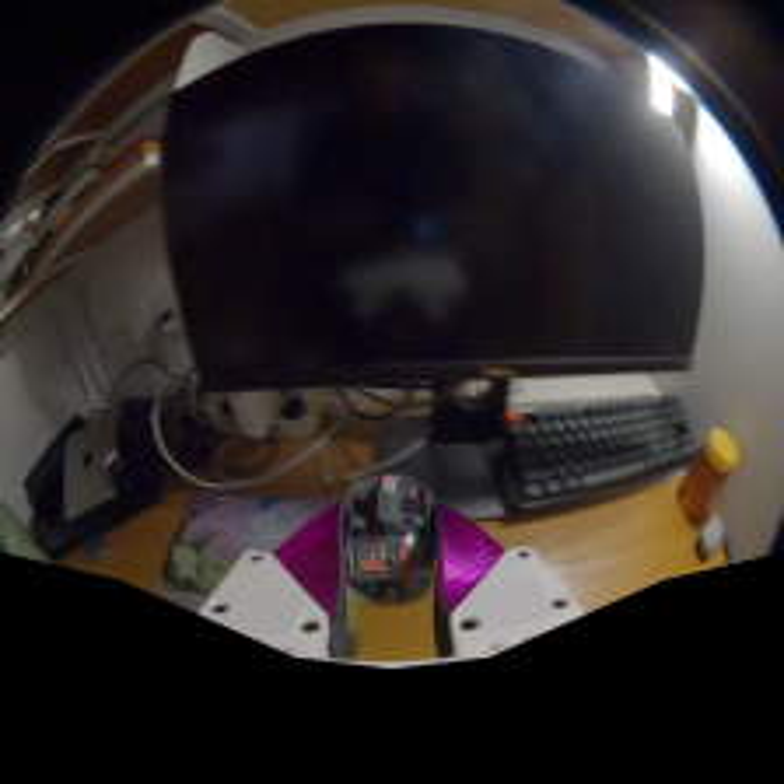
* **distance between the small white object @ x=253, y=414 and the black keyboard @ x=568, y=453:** 0.425 m
